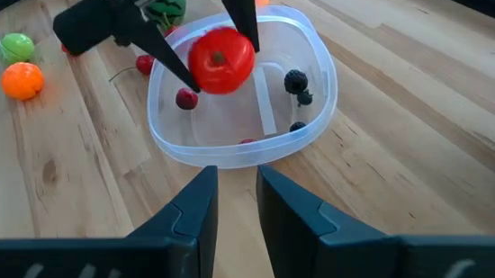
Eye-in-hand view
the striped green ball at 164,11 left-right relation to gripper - Left
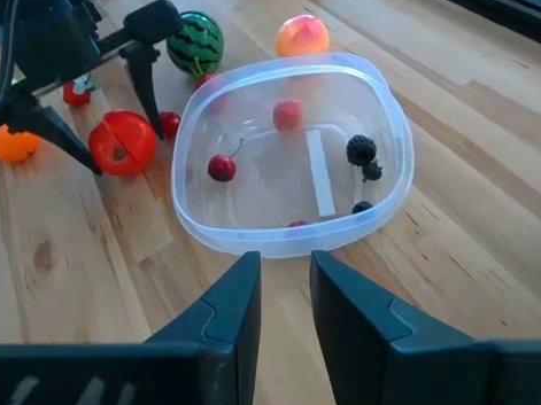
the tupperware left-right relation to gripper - Right
